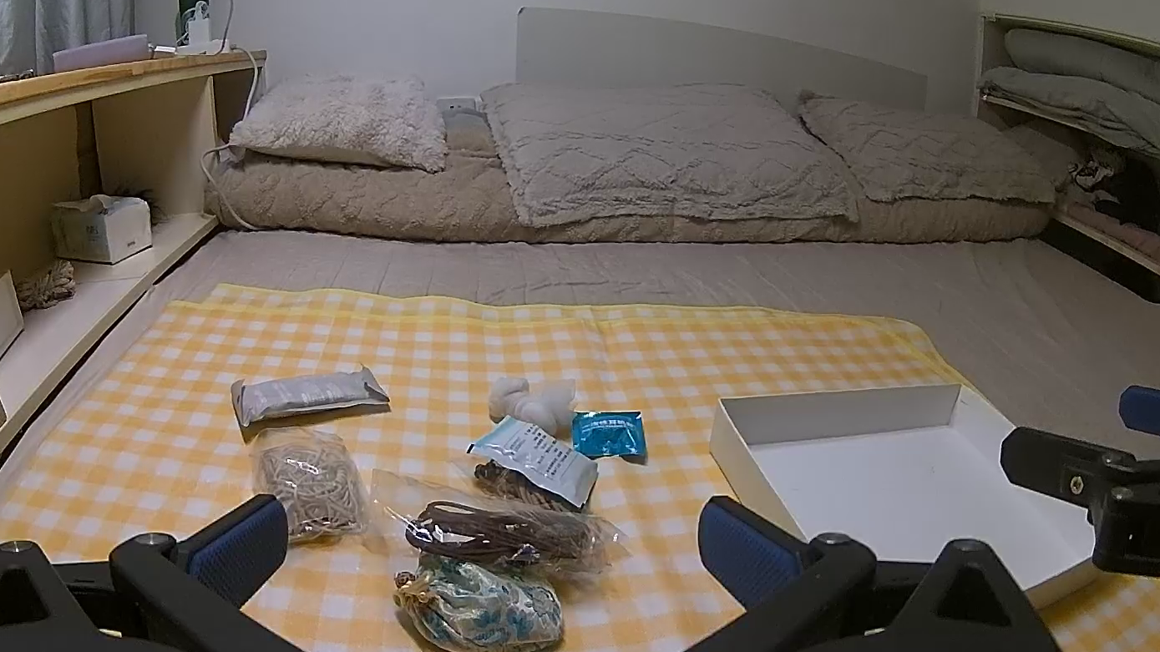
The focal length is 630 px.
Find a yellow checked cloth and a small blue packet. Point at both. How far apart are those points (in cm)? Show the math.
Yellow checked cloth: pixel (149, 452), depth ≈ 46.0 cm
Small blue packet: pixel (599, 433), depth ≈ 53.7 cm
Gap in the image plane ≈ 38.0 cm
Depth gap = 53.7 − 46.0 = 7.7 cm
Total distance = √(gap in the image plane² + depth gap²) = √(38.0² + 7.7²) = 38.8 cm
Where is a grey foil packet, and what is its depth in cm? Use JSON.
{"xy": [269, 400], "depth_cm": 52.6}
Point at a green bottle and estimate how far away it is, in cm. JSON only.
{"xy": [195, 4], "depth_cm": 107.3}
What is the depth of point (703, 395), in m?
0.619
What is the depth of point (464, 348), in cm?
69.9
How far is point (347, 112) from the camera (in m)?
1.008
